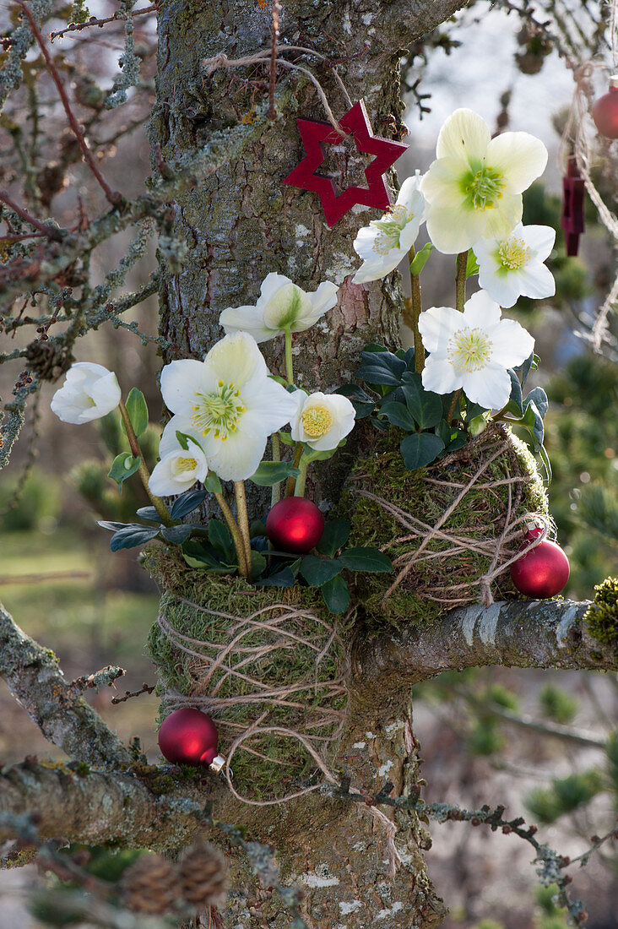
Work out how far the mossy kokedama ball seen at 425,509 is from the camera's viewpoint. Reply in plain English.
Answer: It's roughly 75.4 cm from the lens.
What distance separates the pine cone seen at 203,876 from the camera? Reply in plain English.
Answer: The camera is 59.4 cm from the pine cone seen at 203,876.
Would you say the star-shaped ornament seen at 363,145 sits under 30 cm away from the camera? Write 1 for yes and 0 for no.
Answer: 0
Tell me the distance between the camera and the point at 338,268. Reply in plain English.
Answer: It's about 82.4 cm away.
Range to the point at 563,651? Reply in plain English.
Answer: The depth is 69.9 cm.
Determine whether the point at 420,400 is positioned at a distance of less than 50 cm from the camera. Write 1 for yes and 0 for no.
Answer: 0
